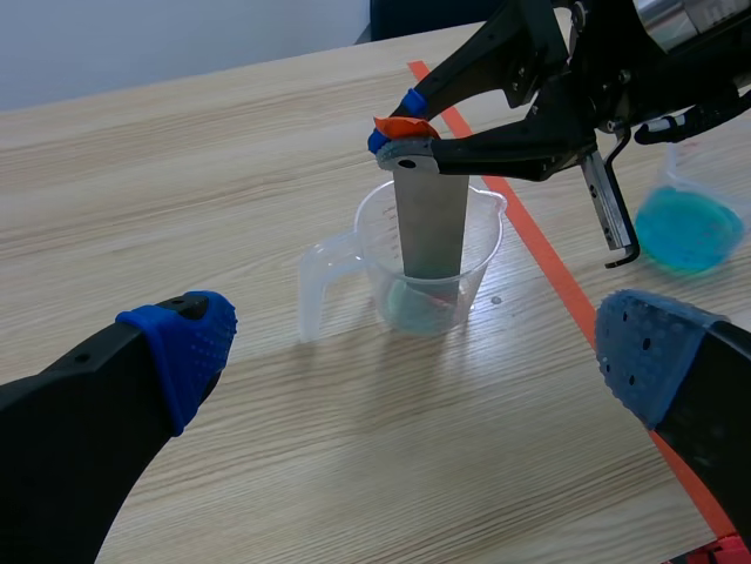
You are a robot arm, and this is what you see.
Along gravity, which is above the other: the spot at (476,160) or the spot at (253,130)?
The spot at (476,160) is higher.
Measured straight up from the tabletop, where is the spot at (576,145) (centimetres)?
Its height is 18 centimetres.
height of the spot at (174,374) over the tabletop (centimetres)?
Its height is 22 centimetres.
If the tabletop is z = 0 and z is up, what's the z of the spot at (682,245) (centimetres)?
Its height is 3 centimetres.
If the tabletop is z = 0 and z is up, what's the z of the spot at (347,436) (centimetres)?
It's 0 centimetres up.
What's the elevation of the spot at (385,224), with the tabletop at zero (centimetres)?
It's 5 centimetres up.
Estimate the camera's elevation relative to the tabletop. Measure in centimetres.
It's 30 centimetres up.
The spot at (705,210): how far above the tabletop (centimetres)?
Its height is 6 centimetres.
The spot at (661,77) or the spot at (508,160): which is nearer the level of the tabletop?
The spot at (508,160) is lower.
